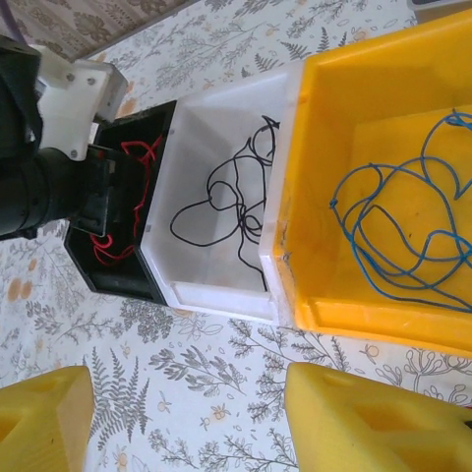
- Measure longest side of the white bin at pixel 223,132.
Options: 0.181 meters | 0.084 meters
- 0.181 meters
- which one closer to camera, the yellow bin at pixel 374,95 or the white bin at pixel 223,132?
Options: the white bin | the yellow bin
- the yellow bin
